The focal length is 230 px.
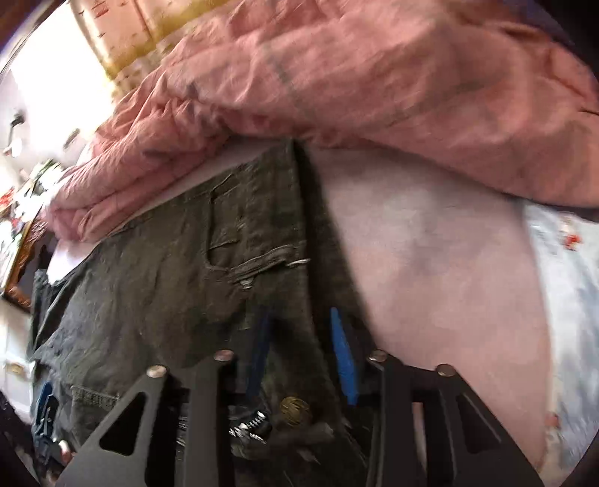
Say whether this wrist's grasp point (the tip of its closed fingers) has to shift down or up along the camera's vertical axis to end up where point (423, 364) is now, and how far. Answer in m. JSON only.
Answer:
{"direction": "down", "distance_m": 0.023}

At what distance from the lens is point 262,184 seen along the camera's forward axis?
0.613 feet

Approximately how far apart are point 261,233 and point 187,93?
0.624 ft

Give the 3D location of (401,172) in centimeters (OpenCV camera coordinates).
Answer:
(8.1, -6.4, 16.3)

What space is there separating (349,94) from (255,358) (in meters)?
0.150

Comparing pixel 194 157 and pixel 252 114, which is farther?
pixel 194 157

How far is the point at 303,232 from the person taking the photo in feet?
0.495

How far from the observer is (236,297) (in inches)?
5.79

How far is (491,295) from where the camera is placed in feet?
0.323

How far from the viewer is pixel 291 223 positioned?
0.156m

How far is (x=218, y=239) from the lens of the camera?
0.186m

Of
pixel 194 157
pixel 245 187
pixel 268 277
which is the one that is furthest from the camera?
pixel 194 157

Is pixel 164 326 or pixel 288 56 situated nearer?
pixel 288 56

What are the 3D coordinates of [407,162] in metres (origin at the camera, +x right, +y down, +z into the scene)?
(0.089, -0.074, 0.164)

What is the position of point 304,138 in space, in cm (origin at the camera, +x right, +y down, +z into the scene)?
(0.5, -12.1, 22.3)

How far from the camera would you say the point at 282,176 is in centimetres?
17.9

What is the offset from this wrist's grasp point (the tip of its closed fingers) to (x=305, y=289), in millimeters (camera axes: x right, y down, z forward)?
(2, -16, 2)

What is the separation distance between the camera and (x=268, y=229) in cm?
16.2

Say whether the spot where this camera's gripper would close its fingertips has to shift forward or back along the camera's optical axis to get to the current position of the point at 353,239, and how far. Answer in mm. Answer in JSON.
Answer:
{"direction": "forward", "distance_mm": 25}

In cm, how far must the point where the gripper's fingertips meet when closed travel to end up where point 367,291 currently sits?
4.2

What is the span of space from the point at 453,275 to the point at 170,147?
328 millimetres

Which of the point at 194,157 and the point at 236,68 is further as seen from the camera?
the point at 194,157

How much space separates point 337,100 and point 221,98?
11.6cm

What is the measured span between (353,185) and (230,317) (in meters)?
0.136

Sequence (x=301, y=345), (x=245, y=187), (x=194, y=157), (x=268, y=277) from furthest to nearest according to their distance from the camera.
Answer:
(x=194, y=157)
(x=245, y=187)
(x=268, y=277)
(x=301, y=345)

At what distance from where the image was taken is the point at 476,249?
115mm
